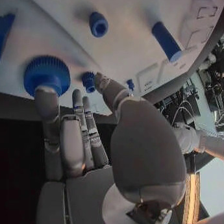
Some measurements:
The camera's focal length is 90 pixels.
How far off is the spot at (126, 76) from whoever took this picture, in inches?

7.0 in.

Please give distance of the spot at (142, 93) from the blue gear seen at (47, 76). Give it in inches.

10.7 in.

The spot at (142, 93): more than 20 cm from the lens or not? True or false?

True.

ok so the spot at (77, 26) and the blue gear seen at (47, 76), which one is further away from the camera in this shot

The blue gear seen at (47, 76).

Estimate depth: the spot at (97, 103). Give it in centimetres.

23.5 cm.

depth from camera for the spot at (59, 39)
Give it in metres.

0.066 m.

